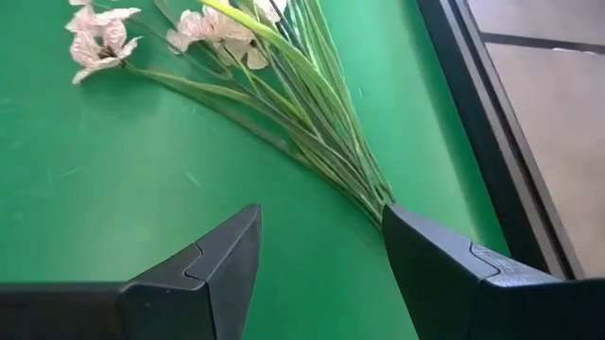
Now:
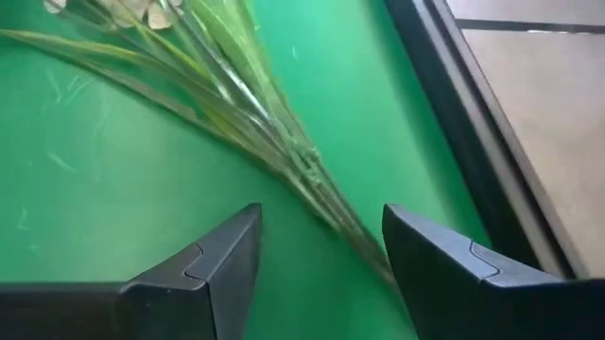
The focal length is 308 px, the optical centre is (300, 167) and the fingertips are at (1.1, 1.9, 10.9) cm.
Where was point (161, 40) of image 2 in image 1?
[260, 84]
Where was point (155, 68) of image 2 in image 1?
[256, 107]
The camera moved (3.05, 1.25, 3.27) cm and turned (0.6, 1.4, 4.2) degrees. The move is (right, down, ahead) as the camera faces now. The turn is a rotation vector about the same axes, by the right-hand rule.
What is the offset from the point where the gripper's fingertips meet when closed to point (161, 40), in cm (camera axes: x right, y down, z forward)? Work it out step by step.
Match in image 1: (260, 84)
Lens distortion: small
With the camera's turn undone = (260, 84) rotated by (-0.6, -1.4, -4.2) degrees = (247, 91)
Shift in x = 247 - 161 = 86 px
Pixels from centre = 247 - 300 = -53 px
Depth = (focal length * move right - pixels from centre * move ahead) / shift = (308 * 3.05 - (-53) * 3.27) / 86 = (939.4 - (-173.31)) / 86 = 1112.71 / 86 = 12.9 cm
Right of the camera = (x - centre x) * depth / focal length = (161 - 300) * 12.9 / 308 = -5.8 cm
Down from the camera = (y - centre y) * depth / focal length = (40 - 167) * 12.9 / 308 = -5.3 cm
From the fingertips = (right, down, depth) - fingertips = (-5.8, -5.3, 12.9) - (1.1, 1.9, 10.9) = (-6.9, -7.2, 2.0) cm
Is that point where the fingertips would close? no
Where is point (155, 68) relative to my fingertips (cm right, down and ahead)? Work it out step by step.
Match in image 1: (256, 107)
Lens distortion: small
With the camera's turn undone = (256, 107) rotated by (-0.6, -1.4, -4.2) degrees = (244, 114)
Shift in x = 244 - 155 = 89 px
Pixels from centre = 244 - 300 = -56 px
Depth = (focal length * move right - pixels from centre * move ahead) / shift = (308 * 3.05 - (-56) * 3.27) / 89 = (939.4 - (-183.12)) / 89 = 1122.52 / 89 = 12.6 cm
Right of the camera = (x - centre x) * depth / focal length = (155 - 300) * 12.6 / 308 = -5.9 cm
Down from the camera = (y - centre y) * depth / focal length = (68 - 167) * 12.6 / 308 = -4.0 cm
From the fingertips = (right, down, depth) - fingertips = (-5.9, -4.0, 12.6) - (1.1, 1.9, 10.9) = (-7.0, -5.9, 1.7) cm
Is that point where the fingertips would close? no
